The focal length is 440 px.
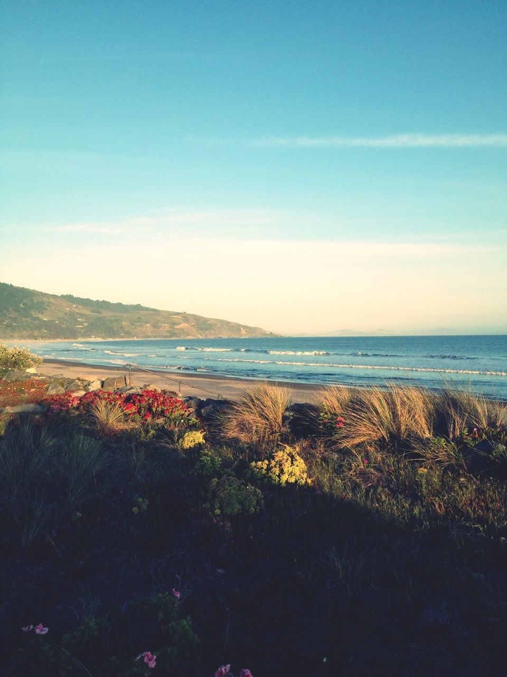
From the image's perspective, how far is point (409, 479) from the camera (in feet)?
18.4

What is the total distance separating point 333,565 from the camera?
11.6ft

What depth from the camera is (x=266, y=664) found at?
2.64 m

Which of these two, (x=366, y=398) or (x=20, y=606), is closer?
(x=20, y=606)

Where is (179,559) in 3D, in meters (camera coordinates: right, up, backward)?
(-0.66, -1.95, -3.88)

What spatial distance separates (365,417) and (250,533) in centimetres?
410

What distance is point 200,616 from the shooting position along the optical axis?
309 centimetres

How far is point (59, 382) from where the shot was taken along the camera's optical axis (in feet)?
54.8

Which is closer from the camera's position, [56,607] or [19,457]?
[56,607]

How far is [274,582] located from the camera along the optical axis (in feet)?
11.3

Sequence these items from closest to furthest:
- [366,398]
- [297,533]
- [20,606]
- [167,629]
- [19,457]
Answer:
[167,629]
[20,606]
[297,533]
[19,457]
[366,398]

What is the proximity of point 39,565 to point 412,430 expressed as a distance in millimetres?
5799

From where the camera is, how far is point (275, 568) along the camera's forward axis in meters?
3.64

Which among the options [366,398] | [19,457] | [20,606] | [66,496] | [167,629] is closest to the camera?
[167,629]

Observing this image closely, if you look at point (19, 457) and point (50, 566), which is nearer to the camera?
point (50, 566)

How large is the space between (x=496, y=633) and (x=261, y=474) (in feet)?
9.96

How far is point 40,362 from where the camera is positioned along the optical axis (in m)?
22.0

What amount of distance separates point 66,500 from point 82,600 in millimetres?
1924

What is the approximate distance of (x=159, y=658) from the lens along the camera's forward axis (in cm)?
256

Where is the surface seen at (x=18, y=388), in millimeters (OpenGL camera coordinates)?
(-7550, -1602, -14094)

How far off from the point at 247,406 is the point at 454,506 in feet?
16.2

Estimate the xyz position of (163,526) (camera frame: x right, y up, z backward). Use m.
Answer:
(-0.90, -1.88, -4.40)

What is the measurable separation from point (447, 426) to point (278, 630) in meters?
5.68
